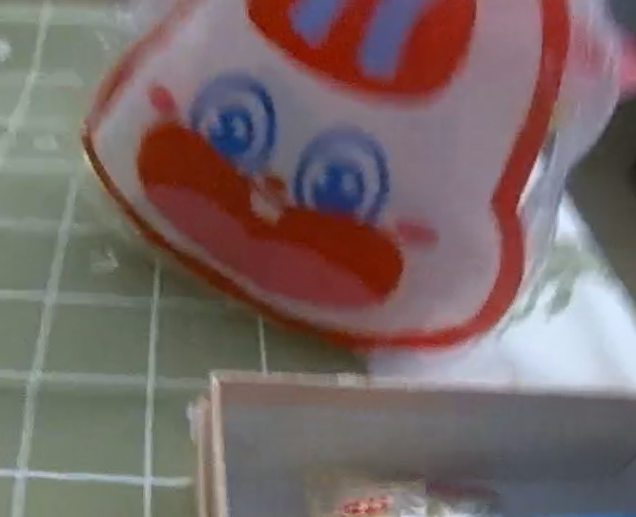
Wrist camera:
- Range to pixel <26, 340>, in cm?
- 29.4 cm.
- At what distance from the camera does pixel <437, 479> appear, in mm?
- 264 mm.
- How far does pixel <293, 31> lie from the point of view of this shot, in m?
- 0.260 m.
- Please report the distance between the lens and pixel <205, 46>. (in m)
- 0.273 m.
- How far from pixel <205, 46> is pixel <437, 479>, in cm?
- 19.3 cm.
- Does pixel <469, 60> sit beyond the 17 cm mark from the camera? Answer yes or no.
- Yes.
